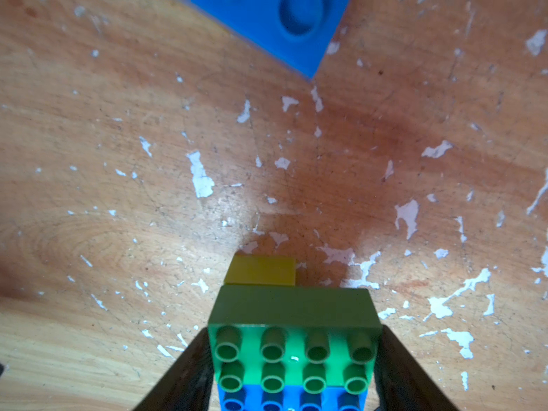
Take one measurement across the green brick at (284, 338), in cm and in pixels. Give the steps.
Actual size ≈ 5.7 cm
Edge pixels: (210, 337), (378, 340)
Size in pixels = √((378 − 210)² + (340 − 337)²) = 168 px
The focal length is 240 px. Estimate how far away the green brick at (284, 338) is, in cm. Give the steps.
Distance from the camera = focal length × actual size / size in pixels = 240 × 5.7 / 168 = 8.1 cm
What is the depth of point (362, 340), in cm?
7.8
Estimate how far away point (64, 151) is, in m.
0.103
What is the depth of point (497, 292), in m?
0.127
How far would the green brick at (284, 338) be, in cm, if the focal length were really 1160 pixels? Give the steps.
Distance from the camera = focal length × actual size / size in pixels = 1160 × 5.7 / 168 = 39.4 cm
